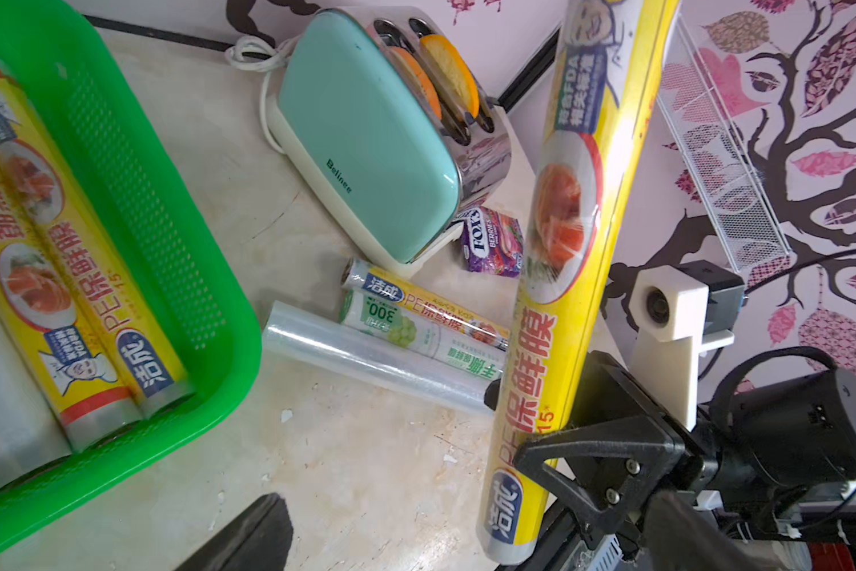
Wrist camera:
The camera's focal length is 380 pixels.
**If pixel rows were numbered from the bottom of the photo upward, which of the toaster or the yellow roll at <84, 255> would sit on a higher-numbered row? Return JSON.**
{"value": "the toaster"}

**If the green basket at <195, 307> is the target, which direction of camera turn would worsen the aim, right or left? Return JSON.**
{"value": "right"}

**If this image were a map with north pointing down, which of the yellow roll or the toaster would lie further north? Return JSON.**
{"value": "the yellow roll"}

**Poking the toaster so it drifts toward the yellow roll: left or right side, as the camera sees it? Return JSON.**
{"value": "right"}

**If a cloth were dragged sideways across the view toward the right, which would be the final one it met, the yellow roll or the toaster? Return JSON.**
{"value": "the toaster"}

